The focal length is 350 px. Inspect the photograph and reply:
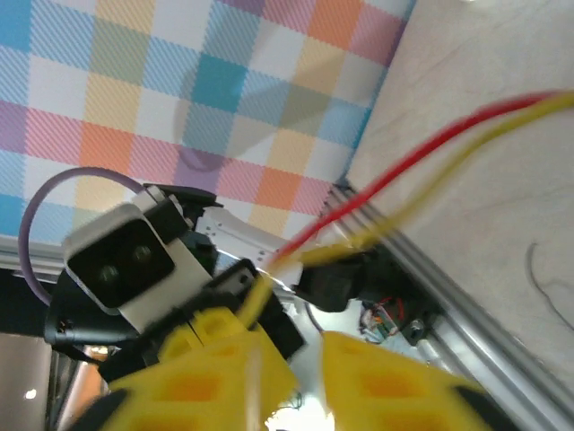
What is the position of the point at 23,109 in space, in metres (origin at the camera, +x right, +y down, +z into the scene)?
(-0.447, -0.186, 0.603)

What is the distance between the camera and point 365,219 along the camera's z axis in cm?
64.2

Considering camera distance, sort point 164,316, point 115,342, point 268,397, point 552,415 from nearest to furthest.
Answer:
point 268,397
point 164,316
point 115,342
point 552,415

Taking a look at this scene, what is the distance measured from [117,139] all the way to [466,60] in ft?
1.94

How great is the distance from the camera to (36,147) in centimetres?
63.2

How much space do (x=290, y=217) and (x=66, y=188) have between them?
457 millimetres

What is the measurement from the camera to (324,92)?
0.70m

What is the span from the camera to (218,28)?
0.61 metres

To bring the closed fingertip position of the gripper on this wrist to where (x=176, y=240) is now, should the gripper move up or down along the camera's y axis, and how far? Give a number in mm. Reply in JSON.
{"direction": "up", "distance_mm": 22}

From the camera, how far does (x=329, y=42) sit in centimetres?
66.5

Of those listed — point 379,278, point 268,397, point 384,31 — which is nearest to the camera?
point 268,397

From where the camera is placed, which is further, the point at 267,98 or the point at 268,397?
the point at 267,98

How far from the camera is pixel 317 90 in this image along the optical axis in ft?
2.29

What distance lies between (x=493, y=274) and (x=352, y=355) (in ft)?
1.22

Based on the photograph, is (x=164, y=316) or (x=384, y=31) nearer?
(x=164, y=316)

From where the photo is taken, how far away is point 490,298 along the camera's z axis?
37.7 centimetres

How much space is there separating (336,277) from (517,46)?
346 millimetres

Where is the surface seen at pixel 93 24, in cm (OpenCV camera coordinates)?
(-31.0, -31.5, 57.3)

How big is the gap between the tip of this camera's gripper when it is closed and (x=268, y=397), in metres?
0.06

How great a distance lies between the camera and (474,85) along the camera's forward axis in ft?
1.49

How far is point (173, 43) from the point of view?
609mm

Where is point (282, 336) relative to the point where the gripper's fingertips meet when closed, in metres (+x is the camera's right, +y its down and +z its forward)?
(-0.002, 0.038, 0.122)

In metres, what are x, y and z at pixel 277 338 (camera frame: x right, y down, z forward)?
(-0.003, 0.074, 0.213)

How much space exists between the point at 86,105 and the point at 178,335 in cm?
59.5

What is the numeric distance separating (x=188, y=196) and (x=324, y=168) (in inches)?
13.09

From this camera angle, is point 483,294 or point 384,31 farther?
point 384,31

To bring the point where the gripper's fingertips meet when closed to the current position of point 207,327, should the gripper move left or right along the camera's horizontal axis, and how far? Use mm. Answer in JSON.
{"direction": "left", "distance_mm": 38}
